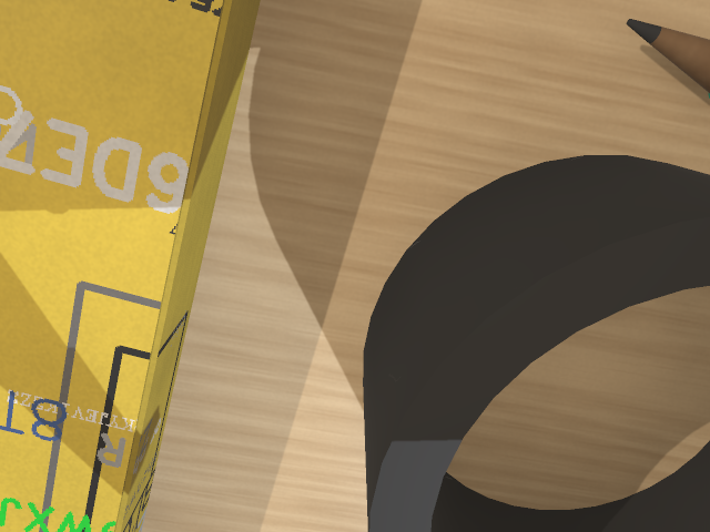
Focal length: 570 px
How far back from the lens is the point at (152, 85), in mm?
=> 83 millimetres.
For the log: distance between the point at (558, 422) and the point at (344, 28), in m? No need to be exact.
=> I'd say 0.10 metres.
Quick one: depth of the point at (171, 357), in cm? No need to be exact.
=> The depth is 11 centimetres.
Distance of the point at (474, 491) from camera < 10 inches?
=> Yes
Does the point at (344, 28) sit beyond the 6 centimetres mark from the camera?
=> Yes
